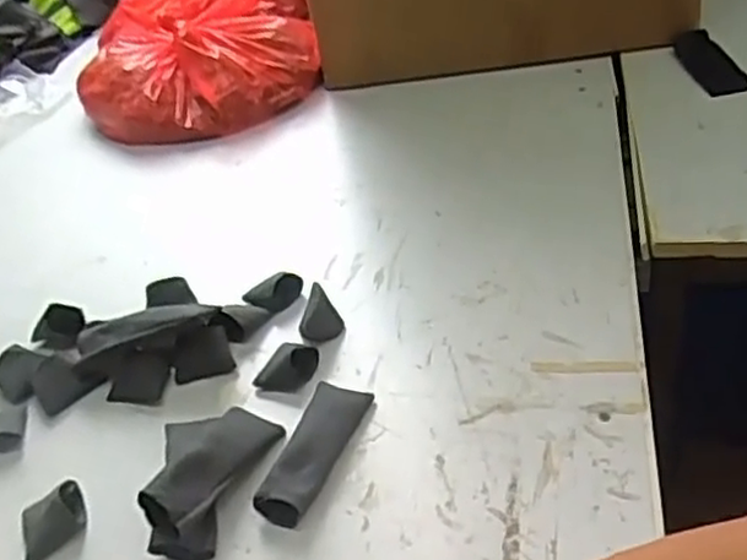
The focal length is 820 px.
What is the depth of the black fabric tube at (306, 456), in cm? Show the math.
Opposite edges: (349, 389), (272, 524)
Actual span ≈ 10.3 cm
Apparent span = √((349 − 272)² + (524 − 389)²) = 155 px
Distance from the camera = focal length × actual span ÷ apparent span = 820 × 10.3 ÷ 155 = 54.5 cm
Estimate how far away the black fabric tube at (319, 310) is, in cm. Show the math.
Opposite edges: (319, 283), (319, 345)
Actual span ≈ 4.8 cm
Apparent span = 345 − 283 = 62 px
Distance from the camera = focal length × actual span ÷ apparent span = 820 × 4.8 ÷ 62 = 63.5 cm
